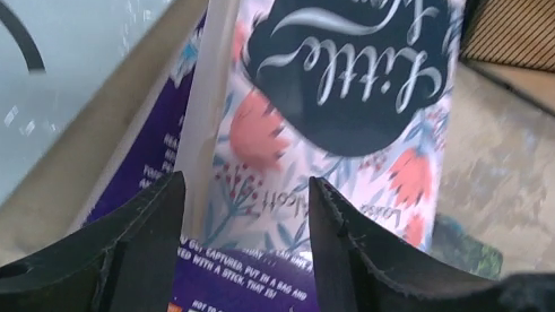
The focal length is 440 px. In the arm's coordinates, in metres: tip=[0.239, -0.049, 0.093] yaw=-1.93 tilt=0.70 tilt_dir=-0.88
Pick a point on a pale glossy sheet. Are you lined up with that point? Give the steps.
Pale glossy sheet: at (1, 27)
Where the gripper would land, going straight down: (237, 175)
Offset right in the picture ~ -0.073 m
Offset up in the picture ~ 0.049 m
Picture right, in the arm's axes = (cos(yaw), sin(yaw)) = (cos(-1.93), sin(-1.93)) = (-0.352, -0.936)
Picture up, in the arm's axes = (-sin(yaw), cos(yaw)) = (0.936, -0.352)
Move = offset right * picture right + offset up * picture up = -0.073 * (-0.352, -0.936) + 0.049 * (0.936, -0.352) = (0.072, 0.051) m
New position = tip + move = (0.239, -0.049) + (0.072, 0.051) = (0.311, 0.002) m
Length of the move = sqrt(0.072**2 + 0.051**2) = 0.088 m
Lined up (within 0.02 m)? 0.088 >= 0.02, so no
